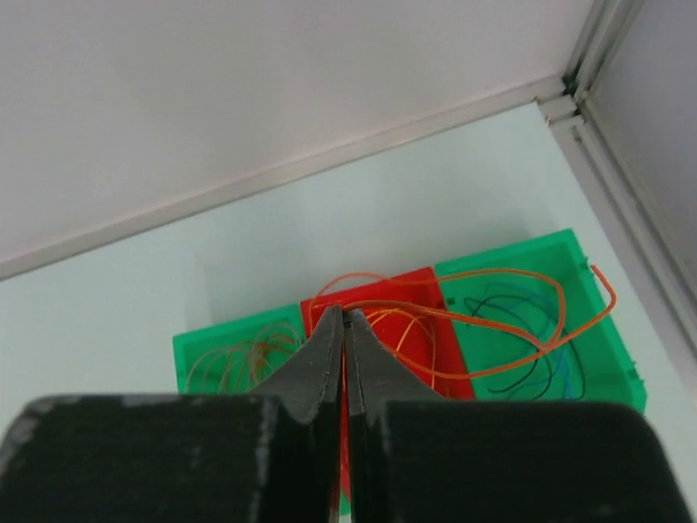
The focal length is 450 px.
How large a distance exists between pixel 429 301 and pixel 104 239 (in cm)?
41.6

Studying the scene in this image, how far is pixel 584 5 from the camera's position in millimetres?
447

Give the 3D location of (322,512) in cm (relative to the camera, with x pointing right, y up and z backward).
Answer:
(-0.4, -3.7, -6.6)

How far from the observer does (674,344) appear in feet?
1.393

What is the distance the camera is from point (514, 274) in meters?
0.440

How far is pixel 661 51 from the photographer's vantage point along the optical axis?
1.354ft

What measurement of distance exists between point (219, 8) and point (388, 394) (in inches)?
14.08

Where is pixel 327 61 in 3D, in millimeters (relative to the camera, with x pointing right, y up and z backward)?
(-20, 186, -421)

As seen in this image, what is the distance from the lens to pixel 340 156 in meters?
0.540

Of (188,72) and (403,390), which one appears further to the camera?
(188,72)

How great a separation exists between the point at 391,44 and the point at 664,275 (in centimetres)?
35.6

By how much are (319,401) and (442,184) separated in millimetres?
456

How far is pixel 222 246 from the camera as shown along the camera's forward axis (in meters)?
0.525

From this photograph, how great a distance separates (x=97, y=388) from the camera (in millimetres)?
492

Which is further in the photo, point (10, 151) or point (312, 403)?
point (10, 151)

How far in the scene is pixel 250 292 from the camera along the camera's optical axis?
19.63 inches

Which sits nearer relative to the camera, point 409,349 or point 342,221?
point 409,349

